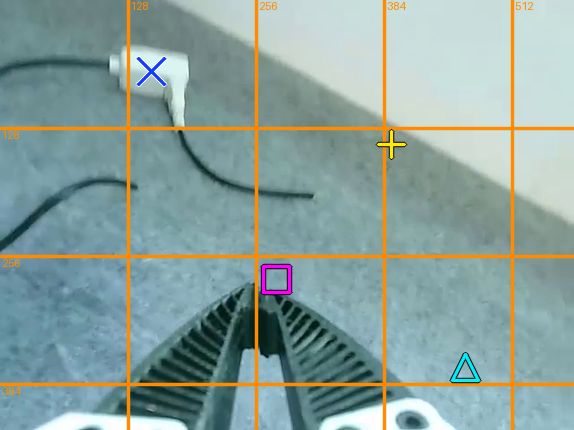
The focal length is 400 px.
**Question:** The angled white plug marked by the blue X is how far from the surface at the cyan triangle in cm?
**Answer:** 32.9 cm

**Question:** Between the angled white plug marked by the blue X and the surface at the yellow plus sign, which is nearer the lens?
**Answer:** The angled white plug marked by the blue X

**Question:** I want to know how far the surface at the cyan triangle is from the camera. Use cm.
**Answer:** 30.7 cm

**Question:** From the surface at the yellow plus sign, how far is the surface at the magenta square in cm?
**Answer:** 21.0 cm

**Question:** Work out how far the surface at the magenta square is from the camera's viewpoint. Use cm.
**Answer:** 28.2 cm

